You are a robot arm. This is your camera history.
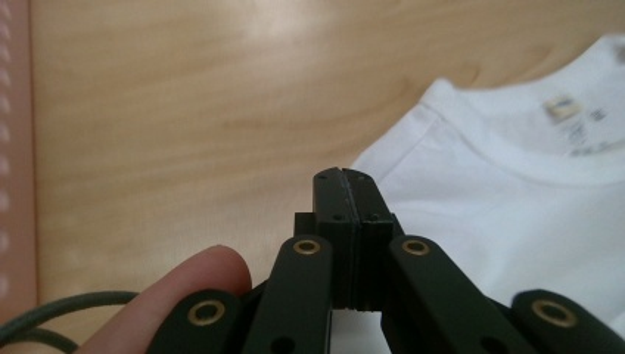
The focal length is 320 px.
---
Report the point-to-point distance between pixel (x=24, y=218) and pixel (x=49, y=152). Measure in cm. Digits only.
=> 3.7
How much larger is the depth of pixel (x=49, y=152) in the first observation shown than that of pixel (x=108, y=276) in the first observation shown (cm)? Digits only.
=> 2.2
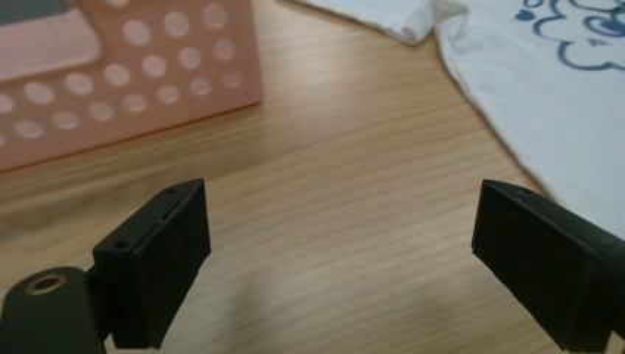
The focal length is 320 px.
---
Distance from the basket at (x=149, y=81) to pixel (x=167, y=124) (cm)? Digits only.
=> 2.6
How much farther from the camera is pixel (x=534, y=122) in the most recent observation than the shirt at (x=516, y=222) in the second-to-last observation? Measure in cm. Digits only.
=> 2.2
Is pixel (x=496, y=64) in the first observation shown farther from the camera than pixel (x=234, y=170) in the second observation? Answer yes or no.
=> yes
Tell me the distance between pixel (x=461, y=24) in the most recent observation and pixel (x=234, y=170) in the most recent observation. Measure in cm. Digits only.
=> 17.5
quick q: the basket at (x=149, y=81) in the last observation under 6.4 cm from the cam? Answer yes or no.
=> no
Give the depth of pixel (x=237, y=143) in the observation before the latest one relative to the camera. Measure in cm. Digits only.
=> 14.9
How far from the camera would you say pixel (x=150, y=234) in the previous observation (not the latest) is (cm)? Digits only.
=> 12.9
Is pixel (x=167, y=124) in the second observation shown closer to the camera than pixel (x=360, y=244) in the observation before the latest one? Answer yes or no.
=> no
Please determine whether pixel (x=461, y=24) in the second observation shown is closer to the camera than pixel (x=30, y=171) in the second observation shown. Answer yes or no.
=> no
